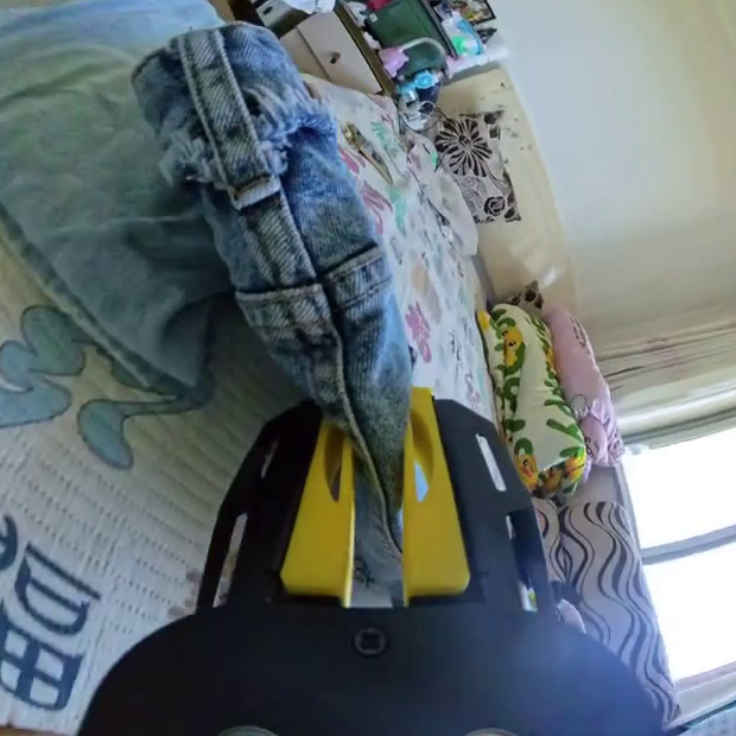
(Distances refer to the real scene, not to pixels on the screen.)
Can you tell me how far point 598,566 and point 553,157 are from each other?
2.309 meters

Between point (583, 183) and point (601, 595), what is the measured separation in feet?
7.582

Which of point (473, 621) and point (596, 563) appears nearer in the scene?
point (473, 621)

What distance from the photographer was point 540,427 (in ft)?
4.943

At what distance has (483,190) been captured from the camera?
1.847 m

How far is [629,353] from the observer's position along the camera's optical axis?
204.7cm

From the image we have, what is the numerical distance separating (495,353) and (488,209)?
97.4 cm

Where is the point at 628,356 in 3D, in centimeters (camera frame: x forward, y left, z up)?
(203.8, -196.1, 10.2)

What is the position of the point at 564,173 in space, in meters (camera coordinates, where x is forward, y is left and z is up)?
(1.669, -1.223, 1.239)

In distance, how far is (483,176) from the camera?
1787 millimetres

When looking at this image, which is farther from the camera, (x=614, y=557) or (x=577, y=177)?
(x=577, y=177)

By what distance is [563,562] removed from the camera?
49.49 inches

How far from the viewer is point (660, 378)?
1.757m

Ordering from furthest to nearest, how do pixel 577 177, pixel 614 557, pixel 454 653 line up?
1. pixel 577 177
2. pixel 614 557
3. pixel 454 653

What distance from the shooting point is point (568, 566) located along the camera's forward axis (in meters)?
1.228

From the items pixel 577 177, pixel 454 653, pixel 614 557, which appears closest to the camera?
pixel 454 653

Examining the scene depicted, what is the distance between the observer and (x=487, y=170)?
69.30 inches

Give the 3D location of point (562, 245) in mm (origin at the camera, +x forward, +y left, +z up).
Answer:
(1950, -1316, 851)

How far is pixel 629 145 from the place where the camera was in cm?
137.7

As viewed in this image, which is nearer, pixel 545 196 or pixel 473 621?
pixel 473 621

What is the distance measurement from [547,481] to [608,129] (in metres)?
2.118

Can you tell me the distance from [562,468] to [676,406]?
3.721 ft

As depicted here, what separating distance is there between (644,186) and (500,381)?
163.4cm
